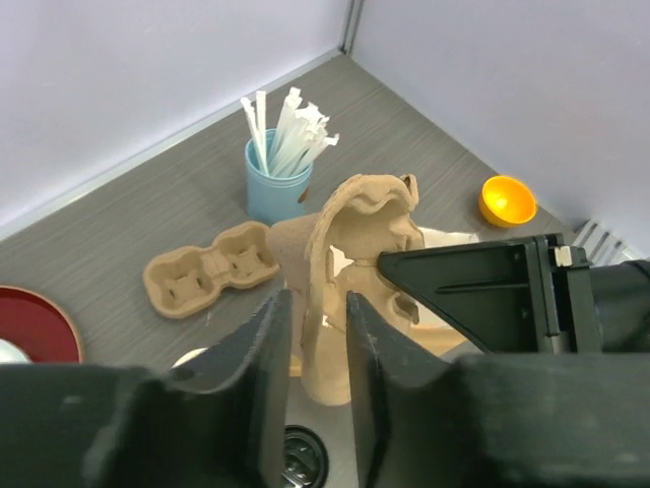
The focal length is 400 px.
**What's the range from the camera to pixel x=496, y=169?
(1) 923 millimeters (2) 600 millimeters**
1

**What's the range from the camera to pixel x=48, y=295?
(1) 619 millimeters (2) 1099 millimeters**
1

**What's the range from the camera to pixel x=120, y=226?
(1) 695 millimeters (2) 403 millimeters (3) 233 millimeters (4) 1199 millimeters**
1

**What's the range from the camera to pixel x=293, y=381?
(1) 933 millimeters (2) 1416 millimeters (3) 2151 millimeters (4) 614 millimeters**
4

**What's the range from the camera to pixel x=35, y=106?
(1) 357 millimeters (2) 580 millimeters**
2

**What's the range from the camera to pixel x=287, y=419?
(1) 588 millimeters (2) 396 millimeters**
1

